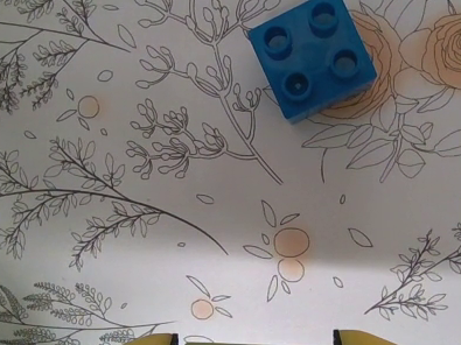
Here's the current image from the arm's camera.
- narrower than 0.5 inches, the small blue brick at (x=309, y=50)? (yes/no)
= No
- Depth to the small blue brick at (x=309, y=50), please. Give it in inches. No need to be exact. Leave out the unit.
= 6
